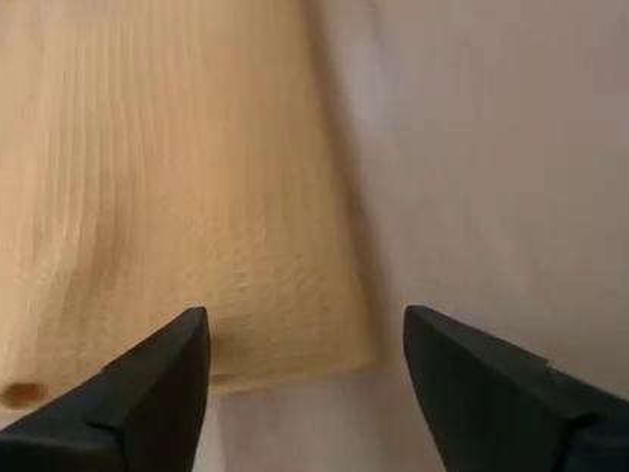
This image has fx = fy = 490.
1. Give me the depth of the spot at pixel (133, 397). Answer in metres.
0.063
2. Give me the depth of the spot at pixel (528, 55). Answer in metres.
0.130
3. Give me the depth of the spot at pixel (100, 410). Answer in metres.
0.059
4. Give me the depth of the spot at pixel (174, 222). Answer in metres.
0.152
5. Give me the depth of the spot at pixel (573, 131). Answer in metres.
0.121
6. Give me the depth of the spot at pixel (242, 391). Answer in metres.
0.140
